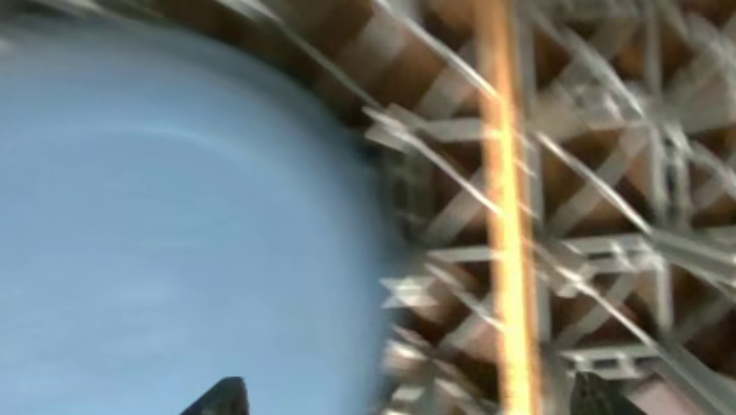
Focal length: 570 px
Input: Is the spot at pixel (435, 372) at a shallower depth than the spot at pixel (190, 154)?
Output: No
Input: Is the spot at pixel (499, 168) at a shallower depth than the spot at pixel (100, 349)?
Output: No
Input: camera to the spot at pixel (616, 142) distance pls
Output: Around 246 millimetres
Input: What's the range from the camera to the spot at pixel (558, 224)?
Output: Around 252 millimetres
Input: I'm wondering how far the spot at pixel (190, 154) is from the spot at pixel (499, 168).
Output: Around 132 millimetres
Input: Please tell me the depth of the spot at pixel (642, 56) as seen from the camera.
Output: Around 240 millimetres
